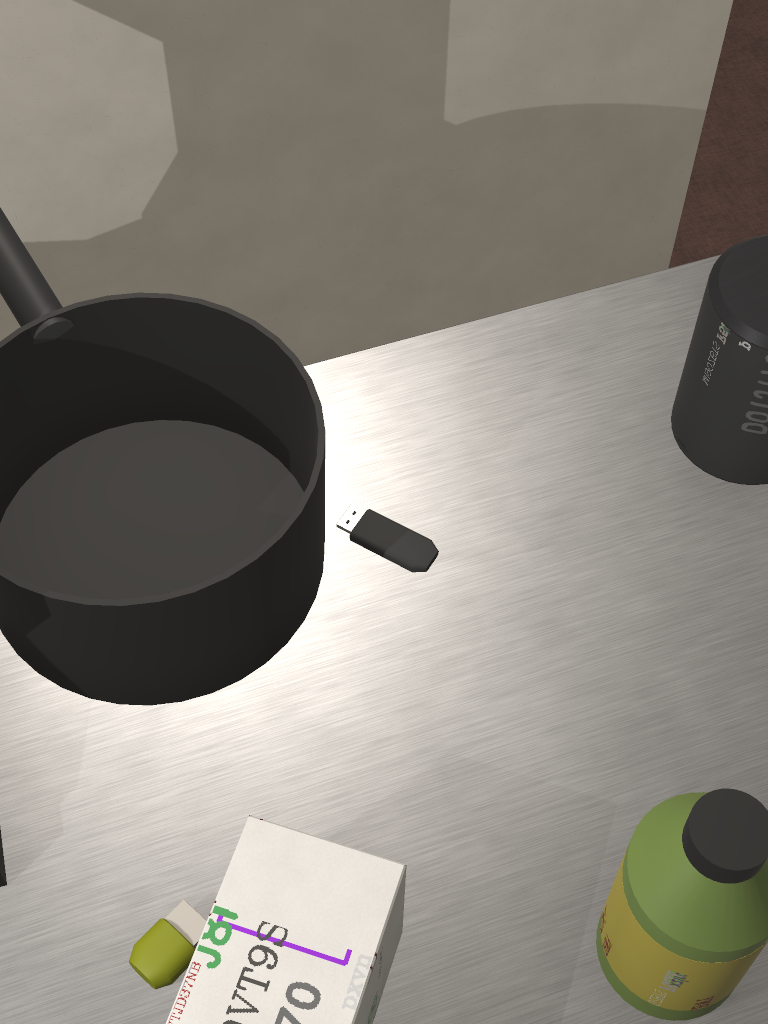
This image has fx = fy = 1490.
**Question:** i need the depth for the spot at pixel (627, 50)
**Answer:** roughly 1.172 m

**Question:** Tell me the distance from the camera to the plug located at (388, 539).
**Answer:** roughly 0.728 m

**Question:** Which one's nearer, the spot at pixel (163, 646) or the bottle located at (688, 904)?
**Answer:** the bottle located at (688, 904)

